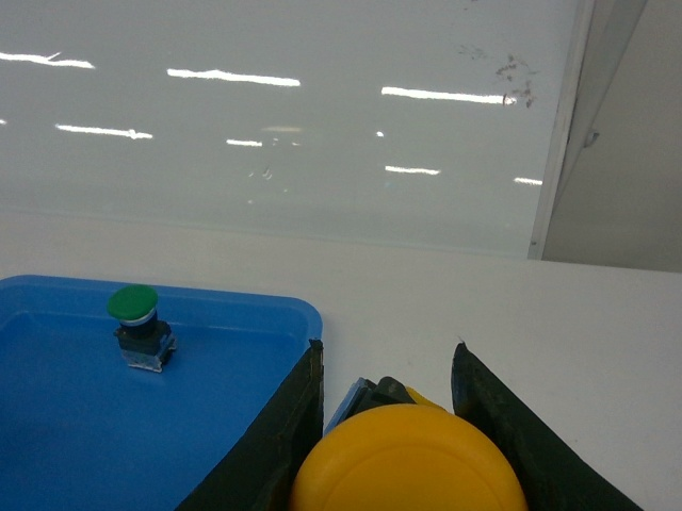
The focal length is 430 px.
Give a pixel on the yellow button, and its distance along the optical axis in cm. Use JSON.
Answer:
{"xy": [410, 464], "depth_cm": 6.5}

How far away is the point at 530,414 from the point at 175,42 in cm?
56.3

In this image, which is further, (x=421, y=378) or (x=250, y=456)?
(x=421, y=378)

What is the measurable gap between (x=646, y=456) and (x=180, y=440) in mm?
377

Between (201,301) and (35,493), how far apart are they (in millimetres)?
184

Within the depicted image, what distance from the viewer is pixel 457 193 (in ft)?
1.814

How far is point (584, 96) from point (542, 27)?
0.311ft

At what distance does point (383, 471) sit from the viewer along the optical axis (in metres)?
0.065

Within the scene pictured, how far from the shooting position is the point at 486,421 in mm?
78

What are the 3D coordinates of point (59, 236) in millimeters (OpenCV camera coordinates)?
(-359, -40, 530)

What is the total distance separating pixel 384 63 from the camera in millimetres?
506

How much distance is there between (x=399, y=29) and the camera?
494mm

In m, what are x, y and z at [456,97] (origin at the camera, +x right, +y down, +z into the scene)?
(0.130, -0.208, 0.519)

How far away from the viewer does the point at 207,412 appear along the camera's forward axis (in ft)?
1.151

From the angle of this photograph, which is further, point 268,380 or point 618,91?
point 618,91

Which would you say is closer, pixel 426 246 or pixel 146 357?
pixel 146 357

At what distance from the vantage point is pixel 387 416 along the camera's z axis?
7.0cm

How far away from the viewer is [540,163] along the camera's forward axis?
1.779 ft
